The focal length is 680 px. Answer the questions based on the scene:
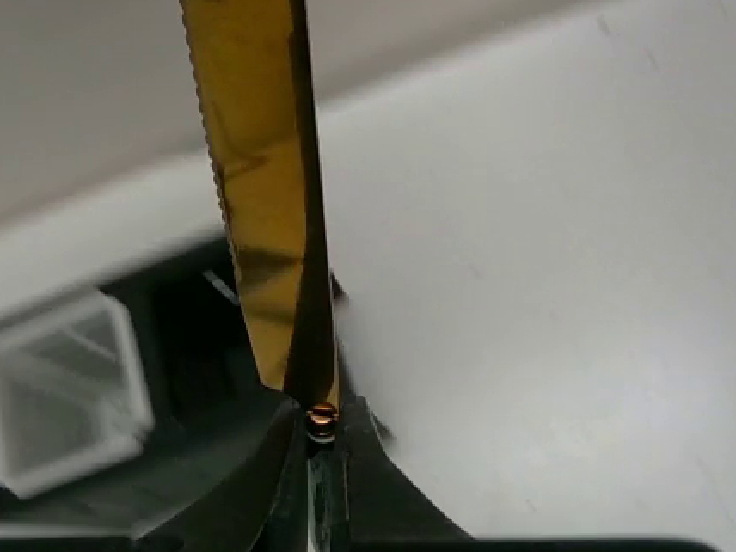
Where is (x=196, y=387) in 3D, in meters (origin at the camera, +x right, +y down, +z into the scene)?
(-0.086, 0.056, 0.337)

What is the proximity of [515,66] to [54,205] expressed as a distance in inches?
14.65

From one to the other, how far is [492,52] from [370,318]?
22.5cm

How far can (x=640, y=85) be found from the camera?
0.48 m

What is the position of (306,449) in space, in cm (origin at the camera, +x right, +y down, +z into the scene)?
(-1.0, 2.8, 10.9)

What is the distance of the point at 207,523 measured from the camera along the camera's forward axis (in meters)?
0.08

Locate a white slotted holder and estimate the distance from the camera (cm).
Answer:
(59, 380), 38.6 cm

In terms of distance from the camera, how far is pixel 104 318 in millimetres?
349

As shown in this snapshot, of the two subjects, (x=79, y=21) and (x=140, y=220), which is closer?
(x=79, y=21)

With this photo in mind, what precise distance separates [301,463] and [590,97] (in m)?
0.45

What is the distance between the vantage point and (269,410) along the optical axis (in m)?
0.30

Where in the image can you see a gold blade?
(255, 129)

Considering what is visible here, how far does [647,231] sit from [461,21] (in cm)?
20.5

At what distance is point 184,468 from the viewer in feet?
1.05

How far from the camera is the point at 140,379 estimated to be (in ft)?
1.05

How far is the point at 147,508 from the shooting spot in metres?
0.37

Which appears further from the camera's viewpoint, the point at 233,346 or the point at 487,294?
the point at 487,294

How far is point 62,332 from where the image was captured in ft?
1.16
